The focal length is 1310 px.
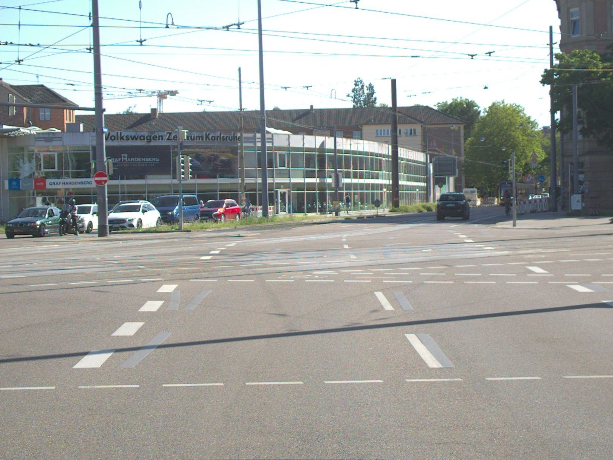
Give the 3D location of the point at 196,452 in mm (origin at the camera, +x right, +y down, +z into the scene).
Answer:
(-681, 1372, 8142)

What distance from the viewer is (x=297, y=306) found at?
1887 centimetres

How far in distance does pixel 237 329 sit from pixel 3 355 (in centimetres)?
331

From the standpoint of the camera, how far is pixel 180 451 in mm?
8172

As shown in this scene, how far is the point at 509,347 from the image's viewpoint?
46.4ft

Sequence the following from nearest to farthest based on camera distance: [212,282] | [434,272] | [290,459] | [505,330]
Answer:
[290,459]
[505,330]
[212,282]
[434,272]

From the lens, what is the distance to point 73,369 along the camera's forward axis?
12.4m

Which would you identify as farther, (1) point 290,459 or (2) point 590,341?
(2) point 590,341

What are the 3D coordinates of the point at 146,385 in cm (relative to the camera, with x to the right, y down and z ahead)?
(-138, 132, 1127)

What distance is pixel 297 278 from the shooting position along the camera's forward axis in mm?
23814

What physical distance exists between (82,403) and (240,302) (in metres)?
9.14

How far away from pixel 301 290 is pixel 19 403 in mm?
11195

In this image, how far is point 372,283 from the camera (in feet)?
74.9

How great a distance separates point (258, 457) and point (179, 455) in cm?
51

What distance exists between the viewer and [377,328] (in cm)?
1591

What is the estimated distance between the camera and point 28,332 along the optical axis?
614 inches

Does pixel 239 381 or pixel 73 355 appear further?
pixel 73 355

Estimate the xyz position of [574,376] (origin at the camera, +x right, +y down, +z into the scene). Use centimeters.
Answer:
(241, 131, 1188)

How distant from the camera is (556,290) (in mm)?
21615

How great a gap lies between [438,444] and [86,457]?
224 cm

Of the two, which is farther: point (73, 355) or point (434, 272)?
point (434, 272)

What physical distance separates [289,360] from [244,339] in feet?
6.62

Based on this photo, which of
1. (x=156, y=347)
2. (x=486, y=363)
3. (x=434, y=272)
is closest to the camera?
(x=486, y=363)
